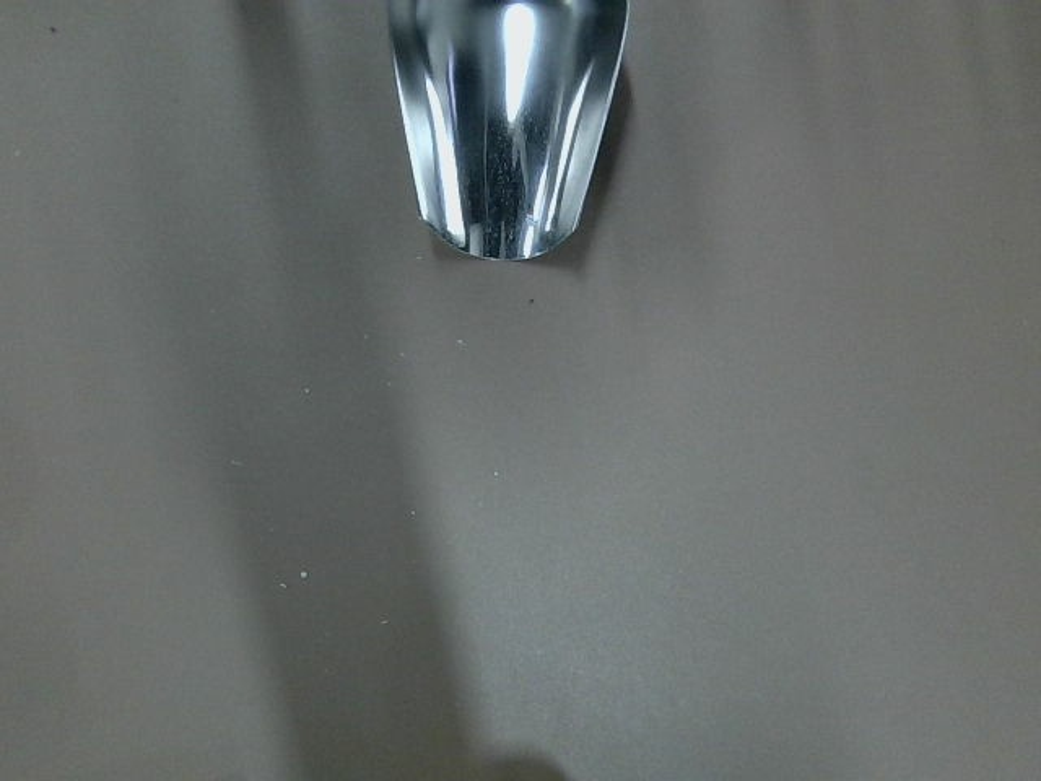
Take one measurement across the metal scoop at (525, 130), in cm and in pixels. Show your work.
Actual span ~ 8.4 cm
Opposite edges: (405, 130), (604, 130)
Span in pixels = 604 - 405 = 199 px
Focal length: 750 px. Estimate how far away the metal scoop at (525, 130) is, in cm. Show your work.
Distance from the camera = focal length * actual span / span in pixels = 750 * 8.4 / 199 = 31.7 cm
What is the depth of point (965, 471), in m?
0.35
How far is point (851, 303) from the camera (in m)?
0.35
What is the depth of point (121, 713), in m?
0.36
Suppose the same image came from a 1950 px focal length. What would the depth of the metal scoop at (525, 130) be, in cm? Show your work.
Distance from the camera = focal length * actual span / span in pixels = 1950 * 8.4 / 199 = 82.3 cm
